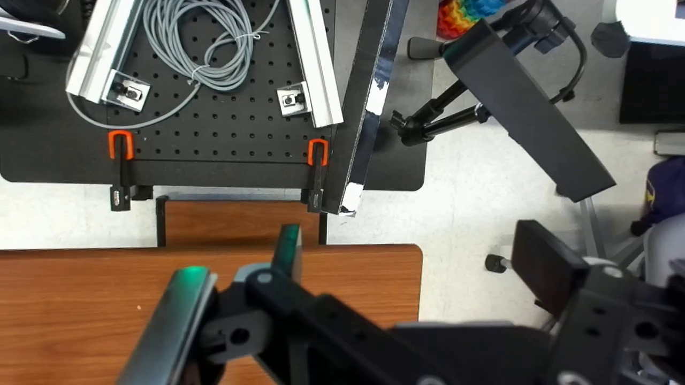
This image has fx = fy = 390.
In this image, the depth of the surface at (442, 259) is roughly 1420 mm.
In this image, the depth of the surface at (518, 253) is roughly 158 mm.
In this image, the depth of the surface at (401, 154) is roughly 589 mm.
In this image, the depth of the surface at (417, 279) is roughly 603 mm.
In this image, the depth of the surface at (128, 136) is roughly 504 mm.
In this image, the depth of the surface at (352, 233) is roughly 1357 mm.
